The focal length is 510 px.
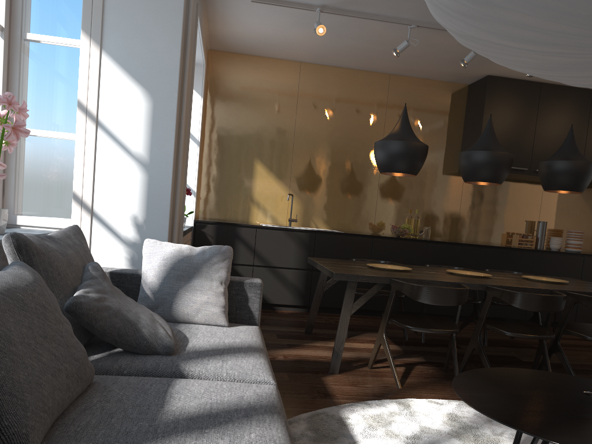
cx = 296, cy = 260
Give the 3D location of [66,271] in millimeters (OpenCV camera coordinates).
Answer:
(-899, 43, 2000)

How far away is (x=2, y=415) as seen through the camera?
104 centimetres

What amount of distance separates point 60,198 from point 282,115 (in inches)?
653

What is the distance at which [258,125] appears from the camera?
232 inches

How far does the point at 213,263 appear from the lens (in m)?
2.68

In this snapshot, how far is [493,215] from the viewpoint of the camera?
6411 millimetres

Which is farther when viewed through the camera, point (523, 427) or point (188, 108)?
point (188, 108)

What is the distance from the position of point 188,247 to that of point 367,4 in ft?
8.97

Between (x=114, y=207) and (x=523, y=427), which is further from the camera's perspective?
(x=114, y=207)

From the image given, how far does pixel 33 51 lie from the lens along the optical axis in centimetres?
1944

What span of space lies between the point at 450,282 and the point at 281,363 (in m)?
1.28

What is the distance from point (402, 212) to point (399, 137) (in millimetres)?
2553

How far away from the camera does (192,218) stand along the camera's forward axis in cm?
545

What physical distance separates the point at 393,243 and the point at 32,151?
18.7 m

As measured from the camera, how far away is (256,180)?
235 inches

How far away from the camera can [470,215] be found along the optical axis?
6371mm

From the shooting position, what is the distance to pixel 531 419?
1.58 meters

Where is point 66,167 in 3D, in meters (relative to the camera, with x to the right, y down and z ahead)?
(-8.90, -3.60, 19.79)

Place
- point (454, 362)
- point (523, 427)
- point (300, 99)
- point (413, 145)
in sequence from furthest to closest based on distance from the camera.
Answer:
1. point (300, 99)
2. point (413, 145)
3. point (454, 362)
4. point (523, 427)

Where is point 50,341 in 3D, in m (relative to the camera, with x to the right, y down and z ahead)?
(-0.65, 0.22, 1.36)

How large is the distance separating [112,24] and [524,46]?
2528 millimetres

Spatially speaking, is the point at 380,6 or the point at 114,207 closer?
the point at 114,207

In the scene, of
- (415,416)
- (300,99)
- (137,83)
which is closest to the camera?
(415,416)
